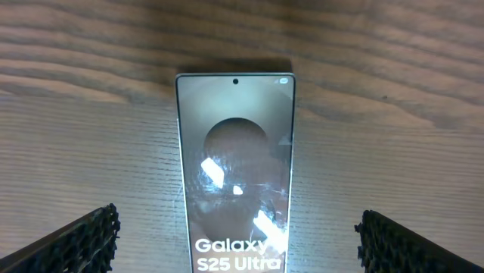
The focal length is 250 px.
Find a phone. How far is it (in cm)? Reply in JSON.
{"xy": [236, 105], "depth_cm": 16.0}
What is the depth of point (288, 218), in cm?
19.0
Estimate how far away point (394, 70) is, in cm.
16.9
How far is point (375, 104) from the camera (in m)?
0.175
